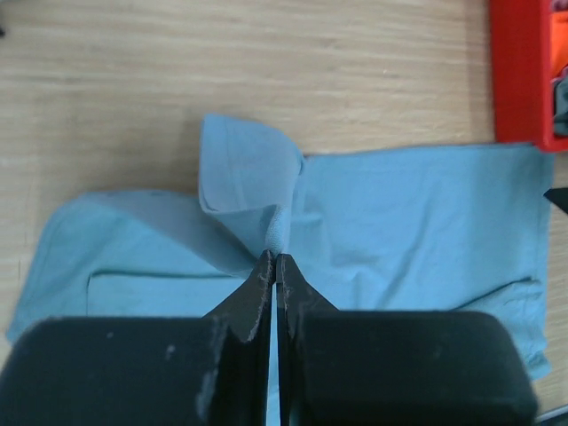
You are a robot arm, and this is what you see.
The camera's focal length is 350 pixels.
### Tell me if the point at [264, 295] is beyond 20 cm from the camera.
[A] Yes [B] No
[B] No

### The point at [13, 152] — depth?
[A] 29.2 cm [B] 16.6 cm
[A] 29.2 cm

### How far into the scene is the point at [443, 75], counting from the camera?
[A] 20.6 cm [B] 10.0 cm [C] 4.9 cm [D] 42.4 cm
[D] 42.4 cm

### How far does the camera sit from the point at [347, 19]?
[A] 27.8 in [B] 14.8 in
[B] 14.8 in

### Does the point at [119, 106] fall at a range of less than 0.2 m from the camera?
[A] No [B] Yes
[A] No

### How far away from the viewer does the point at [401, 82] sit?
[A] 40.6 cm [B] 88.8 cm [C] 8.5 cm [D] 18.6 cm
[A] 40.6 cm

